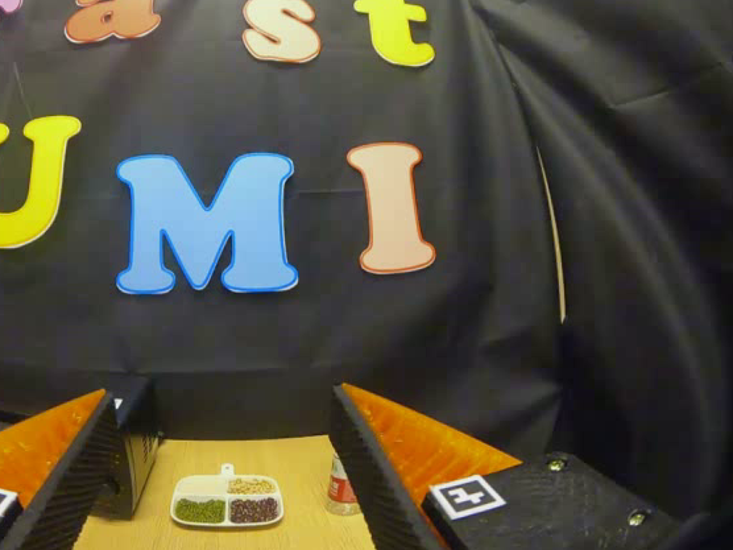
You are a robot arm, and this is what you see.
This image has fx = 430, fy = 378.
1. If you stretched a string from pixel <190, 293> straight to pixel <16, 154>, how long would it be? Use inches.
roughly 19.0 in
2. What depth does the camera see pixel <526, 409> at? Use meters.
roughly 0.937 m
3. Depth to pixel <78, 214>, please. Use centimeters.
roughly 63.8 cm
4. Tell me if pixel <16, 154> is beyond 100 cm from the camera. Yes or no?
no
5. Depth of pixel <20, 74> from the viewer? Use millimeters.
roughly 574 mm
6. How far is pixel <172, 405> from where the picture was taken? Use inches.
roughly 27.8 in
